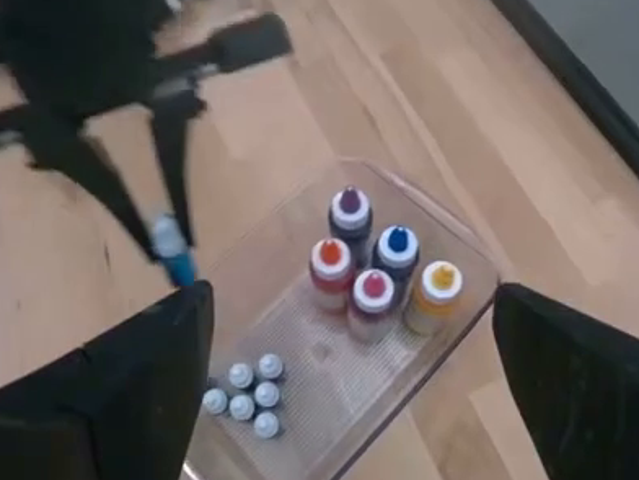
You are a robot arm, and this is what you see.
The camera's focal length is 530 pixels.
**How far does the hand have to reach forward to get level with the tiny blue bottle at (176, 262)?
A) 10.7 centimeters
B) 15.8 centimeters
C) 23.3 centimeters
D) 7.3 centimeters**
B) 15.8 centimeters

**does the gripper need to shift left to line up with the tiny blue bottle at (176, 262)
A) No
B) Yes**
B) Yes

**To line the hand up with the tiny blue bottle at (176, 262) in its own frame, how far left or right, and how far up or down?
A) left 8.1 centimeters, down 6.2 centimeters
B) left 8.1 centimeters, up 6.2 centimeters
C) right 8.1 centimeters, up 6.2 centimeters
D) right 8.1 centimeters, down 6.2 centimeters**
A) left 8.1 centimeters, down 6.2 centimeters

